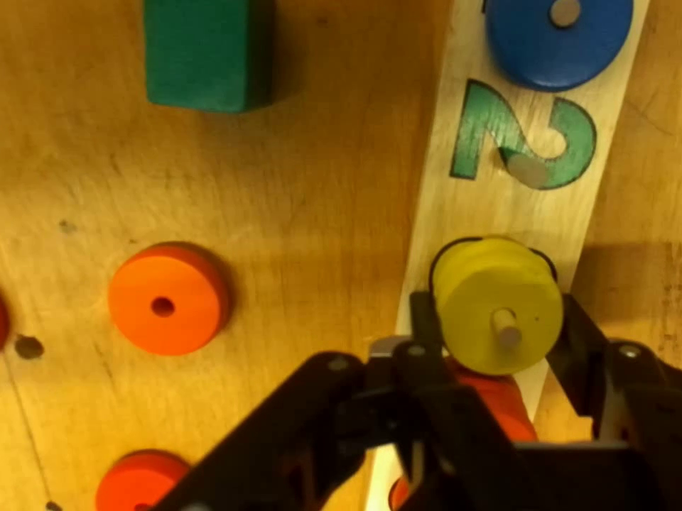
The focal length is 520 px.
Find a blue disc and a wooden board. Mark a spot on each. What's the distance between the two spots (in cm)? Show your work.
Blue disc: at (550, 57), depth ≈ 13.3 cm
Wooden board: at (493, 114), depth ≈ 14.9 cm
Difference in the image plane ≈ 1.5 cm
Depth difference = 14.9 − 13.3 = 1.6 cm
Straight-line distance = √(difference in the image plane² + depth difference²) = √(1.5² + 1.6²) = 2.2 cm
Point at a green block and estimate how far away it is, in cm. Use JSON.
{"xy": [209, 36], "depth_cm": 12.0}
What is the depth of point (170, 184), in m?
0.164
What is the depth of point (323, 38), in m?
0.152
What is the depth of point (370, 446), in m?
0.121
